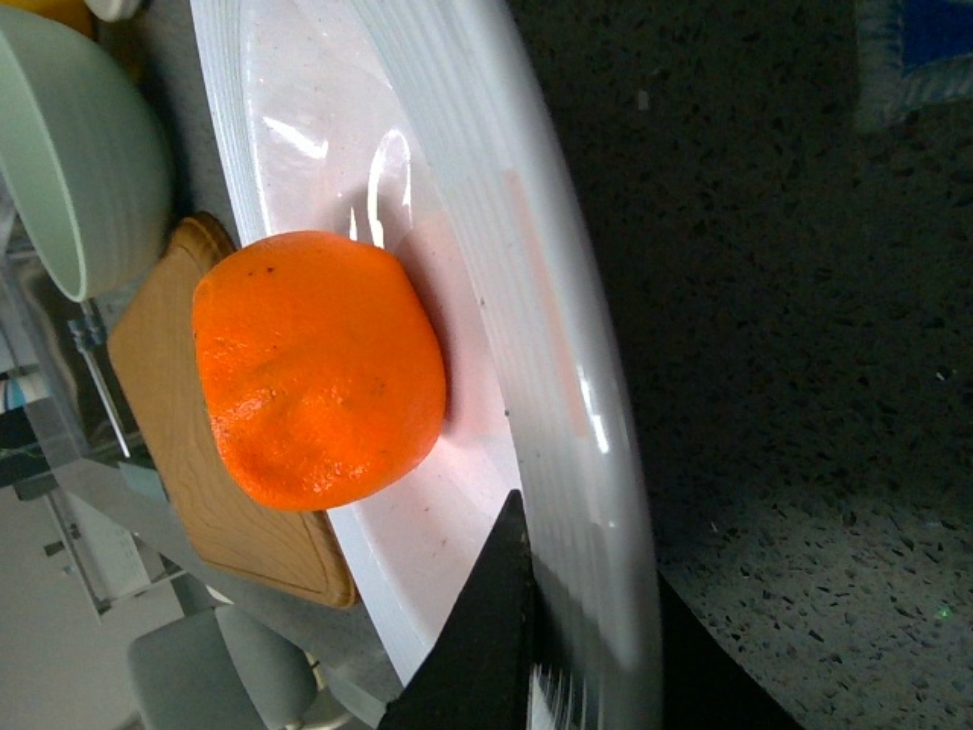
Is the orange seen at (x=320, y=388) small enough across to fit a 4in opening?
yes
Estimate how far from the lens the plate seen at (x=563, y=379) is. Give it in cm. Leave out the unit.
6.1
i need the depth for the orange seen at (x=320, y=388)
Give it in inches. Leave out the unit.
5.5
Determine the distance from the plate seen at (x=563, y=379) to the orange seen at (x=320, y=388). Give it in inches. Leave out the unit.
3.6
